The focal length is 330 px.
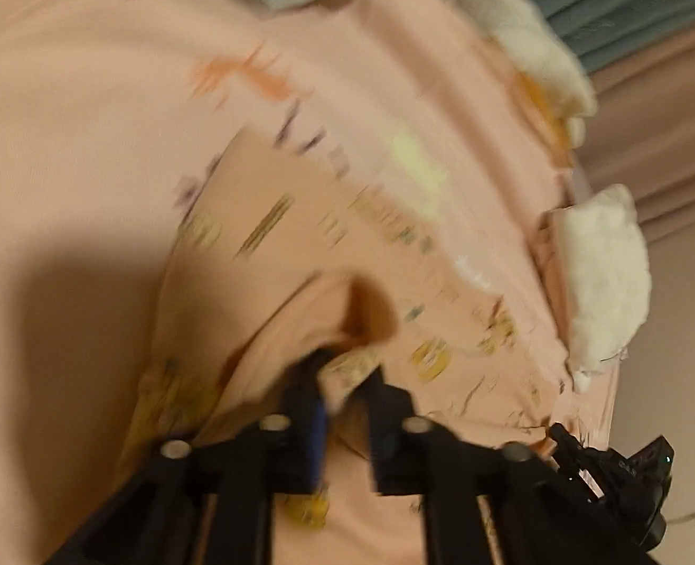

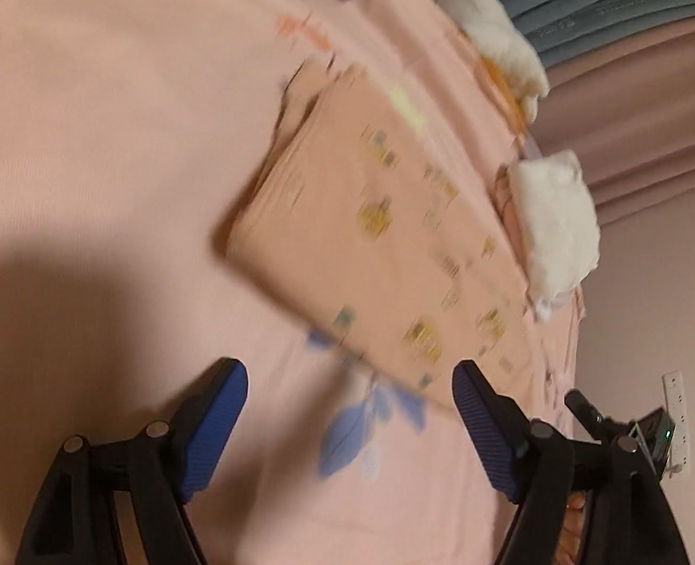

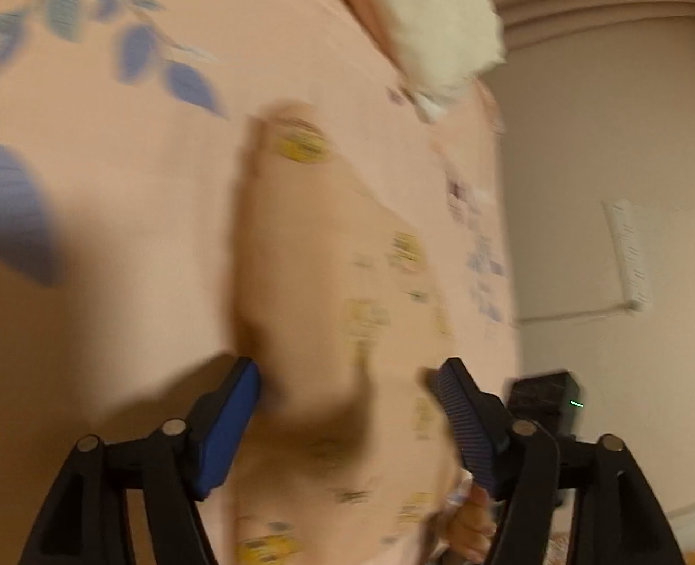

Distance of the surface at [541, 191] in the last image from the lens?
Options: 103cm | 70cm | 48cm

103cm

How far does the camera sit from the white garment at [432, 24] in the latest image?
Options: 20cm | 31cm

31cm

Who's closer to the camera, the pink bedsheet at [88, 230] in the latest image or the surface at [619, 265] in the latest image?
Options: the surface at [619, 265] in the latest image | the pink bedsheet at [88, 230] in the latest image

the pink bedsheet at [88, 230] in the latest image

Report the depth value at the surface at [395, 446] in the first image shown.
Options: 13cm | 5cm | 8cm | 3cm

8cm

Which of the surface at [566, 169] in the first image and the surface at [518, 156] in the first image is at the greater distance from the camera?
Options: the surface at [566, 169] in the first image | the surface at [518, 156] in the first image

the surface at [566, 169] in the first image

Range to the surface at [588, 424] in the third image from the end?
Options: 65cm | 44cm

44cm

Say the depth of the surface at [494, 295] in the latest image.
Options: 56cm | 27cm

56cm

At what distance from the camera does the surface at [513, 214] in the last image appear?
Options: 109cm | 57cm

109cm

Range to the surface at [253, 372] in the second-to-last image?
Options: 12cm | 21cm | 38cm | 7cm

12cm

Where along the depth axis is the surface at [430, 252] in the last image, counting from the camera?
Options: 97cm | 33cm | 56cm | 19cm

33cm

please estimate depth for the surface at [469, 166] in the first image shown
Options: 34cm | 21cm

34cm

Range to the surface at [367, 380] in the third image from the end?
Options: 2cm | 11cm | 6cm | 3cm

11cm

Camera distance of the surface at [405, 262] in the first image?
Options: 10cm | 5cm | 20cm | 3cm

20cm

